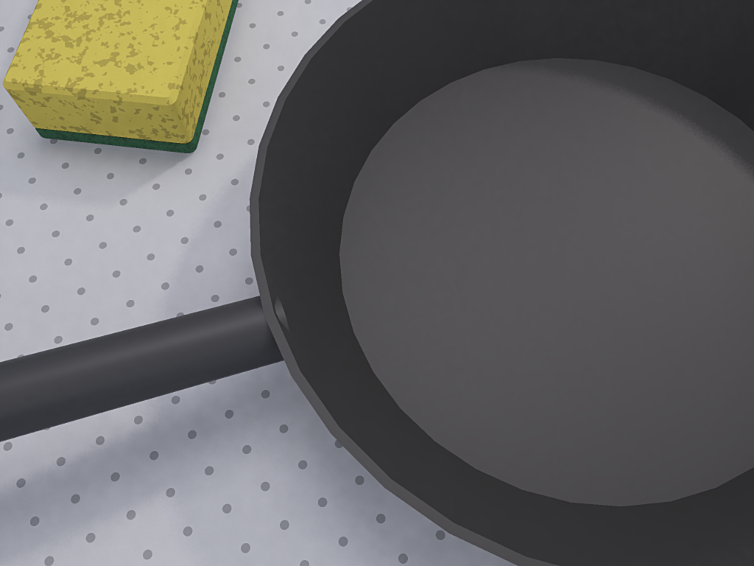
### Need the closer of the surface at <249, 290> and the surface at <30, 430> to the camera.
surface at <30, 430>

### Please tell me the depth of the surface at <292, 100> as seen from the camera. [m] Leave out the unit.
0.250

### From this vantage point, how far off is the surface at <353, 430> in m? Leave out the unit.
0.205

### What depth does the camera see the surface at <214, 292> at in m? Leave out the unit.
0.266

